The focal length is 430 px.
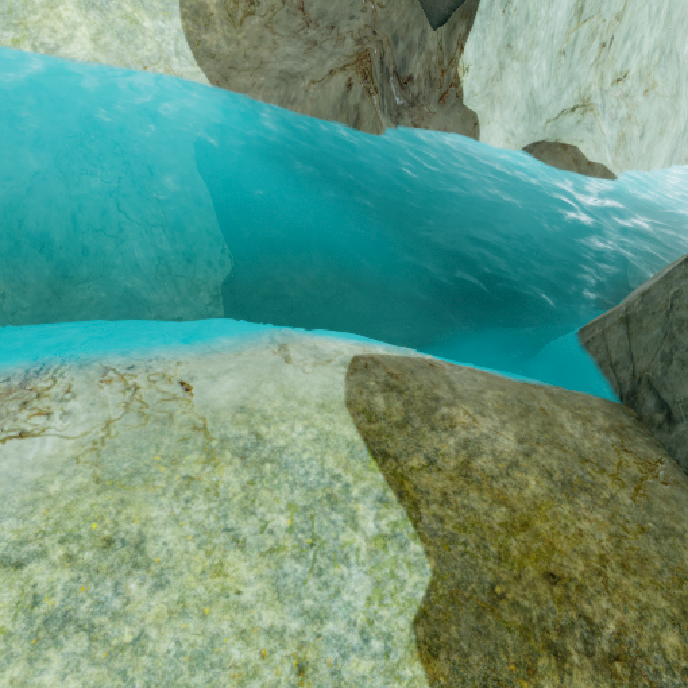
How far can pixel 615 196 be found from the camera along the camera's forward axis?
19.8 m

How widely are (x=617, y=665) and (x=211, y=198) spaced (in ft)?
50.1

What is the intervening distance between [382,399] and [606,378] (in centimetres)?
507

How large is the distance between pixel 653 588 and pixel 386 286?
13.3 metres

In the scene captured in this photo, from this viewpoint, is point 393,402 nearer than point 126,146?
Yes

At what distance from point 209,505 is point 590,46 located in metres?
23.4

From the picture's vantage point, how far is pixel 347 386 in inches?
246

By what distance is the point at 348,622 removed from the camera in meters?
3.93

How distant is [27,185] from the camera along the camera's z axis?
41.0ft

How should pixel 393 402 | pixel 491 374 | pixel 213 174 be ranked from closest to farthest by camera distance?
pixel 393 402 → pixel 491 374 → pixel 213 174

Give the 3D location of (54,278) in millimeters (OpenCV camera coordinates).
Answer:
(-8516, -1879, 12918)

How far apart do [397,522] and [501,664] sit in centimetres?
162

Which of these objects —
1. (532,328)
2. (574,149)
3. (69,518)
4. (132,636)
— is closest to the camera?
(132,636)

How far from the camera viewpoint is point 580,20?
18495 mm

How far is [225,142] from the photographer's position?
50.3 feet

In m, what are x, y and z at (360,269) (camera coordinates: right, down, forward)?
(0.66, -2.85, 16.99)

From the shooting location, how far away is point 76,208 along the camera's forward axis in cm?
1289

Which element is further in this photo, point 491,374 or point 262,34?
point 262,34

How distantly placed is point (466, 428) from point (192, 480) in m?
3.73

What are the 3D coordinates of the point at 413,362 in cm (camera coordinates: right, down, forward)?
(115, 32, 714)

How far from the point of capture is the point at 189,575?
3918 mm

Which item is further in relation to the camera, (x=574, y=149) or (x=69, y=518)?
(x=574, y=149)

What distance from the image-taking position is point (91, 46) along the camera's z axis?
14.1 m
